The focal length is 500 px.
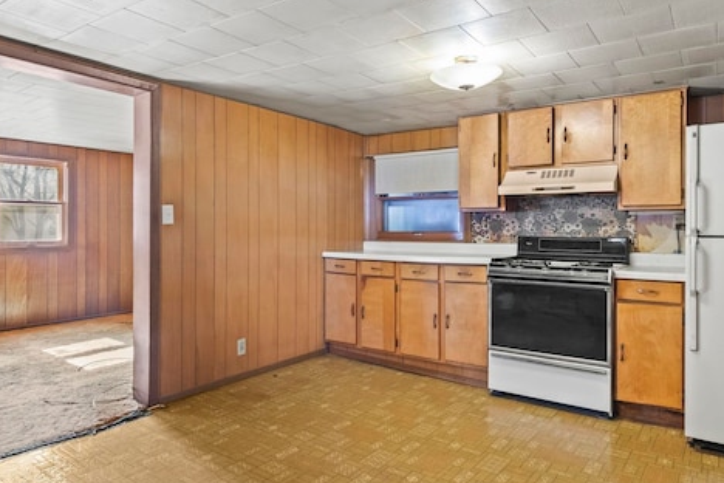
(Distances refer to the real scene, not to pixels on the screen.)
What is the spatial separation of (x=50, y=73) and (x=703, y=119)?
446cm

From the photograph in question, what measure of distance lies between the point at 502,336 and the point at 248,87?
2.61 metres

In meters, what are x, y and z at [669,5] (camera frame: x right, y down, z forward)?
(1.39, -1.07, 2.24)

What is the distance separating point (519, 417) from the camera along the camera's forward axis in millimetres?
3352

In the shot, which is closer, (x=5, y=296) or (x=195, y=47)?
(x=195, y=47)

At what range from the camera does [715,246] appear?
2.79 m

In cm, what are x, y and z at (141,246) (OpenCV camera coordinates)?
(-155, 3, 350)

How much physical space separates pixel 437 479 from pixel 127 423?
198cm

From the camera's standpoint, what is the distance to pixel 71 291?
20.9ft

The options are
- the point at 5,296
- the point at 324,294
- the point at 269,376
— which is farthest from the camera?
the point at 5,296

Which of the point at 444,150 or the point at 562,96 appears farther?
the point at 444,150

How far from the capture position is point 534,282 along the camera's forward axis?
3.58 metres

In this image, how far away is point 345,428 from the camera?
123 inches

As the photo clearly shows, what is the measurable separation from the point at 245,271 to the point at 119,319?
3342 millimetres

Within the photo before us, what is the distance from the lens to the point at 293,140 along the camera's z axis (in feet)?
14.8

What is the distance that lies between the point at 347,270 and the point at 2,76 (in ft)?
9.90

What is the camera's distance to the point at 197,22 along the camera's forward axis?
2.45 metres

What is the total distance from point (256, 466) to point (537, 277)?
222cm

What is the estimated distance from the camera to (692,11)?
2.29 meters

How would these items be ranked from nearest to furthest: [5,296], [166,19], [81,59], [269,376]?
[166,19], [81,59], [269,376], [5,296]

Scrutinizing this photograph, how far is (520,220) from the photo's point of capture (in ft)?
14.6

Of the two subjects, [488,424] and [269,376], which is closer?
[488,424]

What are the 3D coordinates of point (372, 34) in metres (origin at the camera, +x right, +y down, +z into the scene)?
(0.05, -1.09, 2.60)
